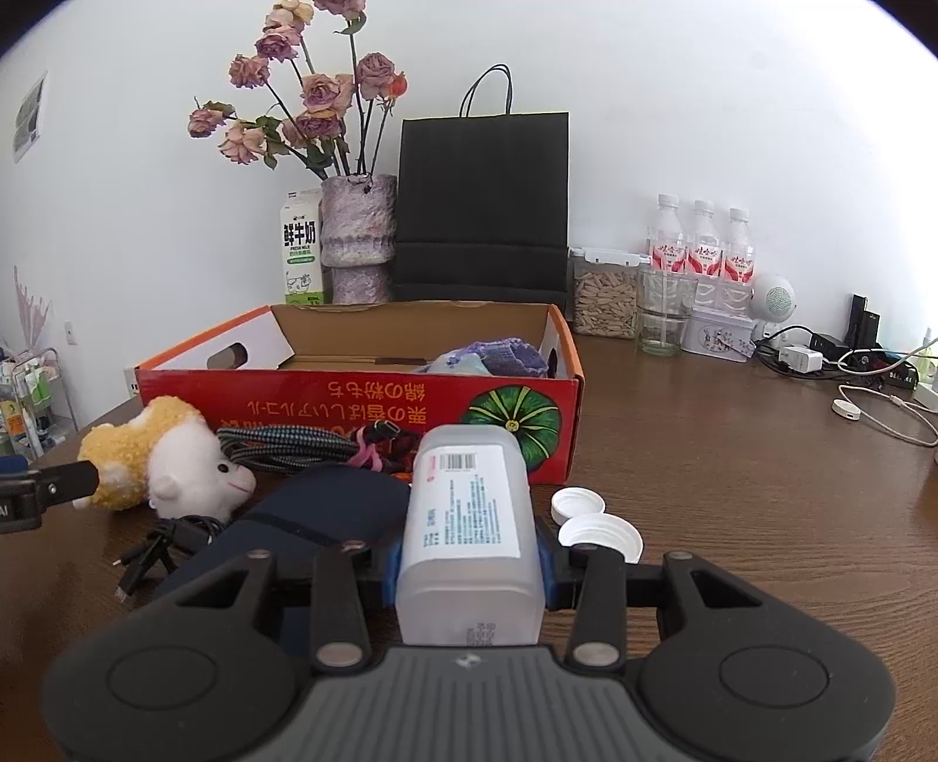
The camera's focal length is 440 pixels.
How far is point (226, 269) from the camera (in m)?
0.824
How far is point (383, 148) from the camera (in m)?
0.652
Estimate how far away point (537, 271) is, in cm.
58.9
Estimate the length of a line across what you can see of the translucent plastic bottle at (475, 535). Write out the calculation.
Actual size ≈ 3.2 cm
Endpoints: (404, 535), (535, 535)
Size in pixels = 535 - 404 = 131 px
